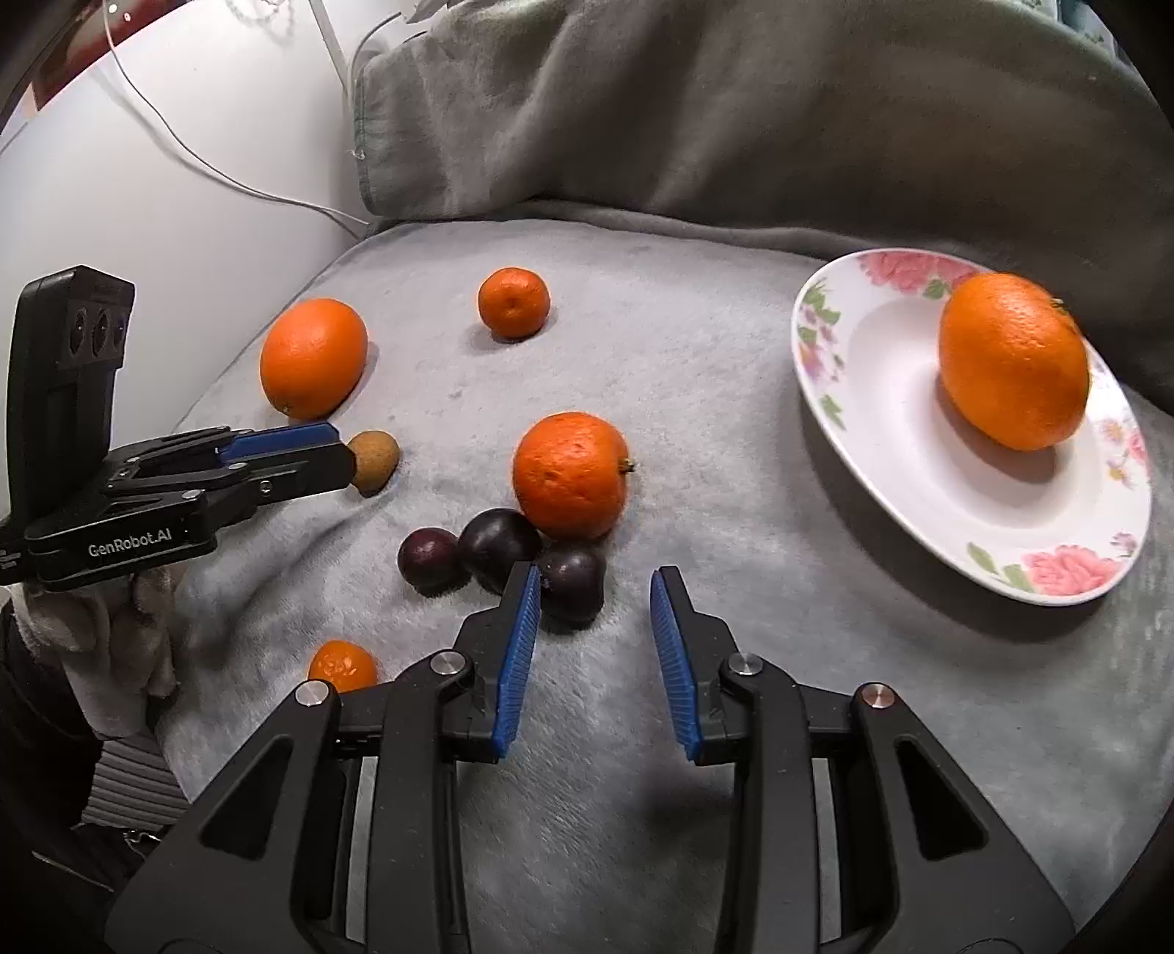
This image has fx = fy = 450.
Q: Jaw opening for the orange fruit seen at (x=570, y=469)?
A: I'd put it at 35mm.
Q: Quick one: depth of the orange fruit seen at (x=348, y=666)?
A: Approximately 116mm.
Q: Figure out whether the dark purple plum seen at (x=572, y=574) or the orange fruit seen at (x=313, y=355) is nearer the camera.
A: The dark purple plum is nearer.
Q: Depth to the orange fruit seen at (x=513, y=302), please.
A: Roughly 208mm.
